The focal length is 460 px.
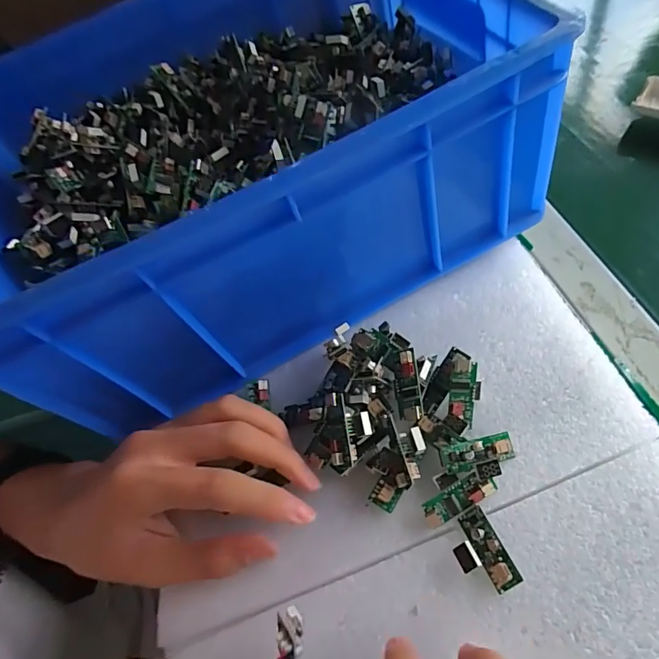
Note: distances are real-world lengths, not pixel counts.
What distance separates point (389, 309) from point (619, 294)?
163 mm

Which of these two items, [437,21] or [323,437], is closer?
[323,437]

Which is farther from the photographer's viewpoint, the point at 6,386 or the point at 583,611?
the point at 6,386

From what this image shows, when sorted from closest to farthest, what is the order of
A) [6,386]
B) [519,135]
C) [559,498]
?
[559,498], [6,386], [519,135]

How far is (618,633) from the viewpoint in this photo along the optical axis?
180 millimetres

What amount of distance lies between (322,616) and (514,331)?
0.620ft

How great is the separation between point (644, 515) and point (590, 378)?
0.075 metres

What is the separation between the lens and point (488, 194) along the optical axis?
0.963 feet

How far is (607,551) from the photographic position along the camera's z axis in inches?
7.68

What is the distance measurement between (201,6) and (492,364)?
338 millimetres

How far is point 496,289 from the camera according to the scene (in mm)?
290

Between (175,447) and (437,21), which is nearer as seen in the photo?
(175,447)

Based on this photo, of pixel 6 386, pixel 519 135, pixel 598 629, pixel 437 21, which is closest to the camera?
pixel 598 629

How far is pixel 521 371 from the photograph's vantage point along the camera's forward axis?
0.837 ft

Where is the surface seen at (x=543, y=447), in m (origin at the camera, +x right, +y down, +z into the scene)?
(0.115, 0.063, 0.229)

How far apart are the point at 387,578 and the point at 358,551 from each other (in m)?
0.020

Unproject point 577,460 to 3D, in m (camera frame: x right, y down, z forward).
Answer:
(0.130, 0.068, 0.220)

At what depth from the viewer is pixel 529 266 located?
28.9 cm

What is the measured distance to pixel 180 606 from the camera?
240 millimetres

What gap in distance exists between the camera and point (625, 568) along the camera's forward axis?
7.49 inches

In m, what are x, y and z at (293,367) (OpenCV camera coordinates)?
(-0.020, 0.026, 0.301)

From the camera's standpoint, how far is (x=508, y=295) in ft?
0.937

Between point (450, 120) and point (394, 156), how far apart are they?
0.032m
